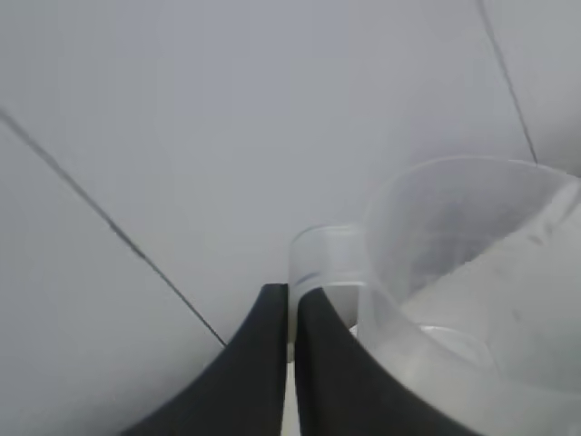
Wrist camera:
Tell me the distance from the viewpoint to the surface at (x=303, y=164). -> approximately 479 mm
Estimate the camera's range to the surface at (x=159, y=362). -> approximately 527 mm
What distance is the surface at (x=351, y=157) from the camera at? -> approximately 492 mm
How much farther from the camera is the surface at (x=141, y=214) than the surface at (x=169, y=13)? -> approximately 59 mm
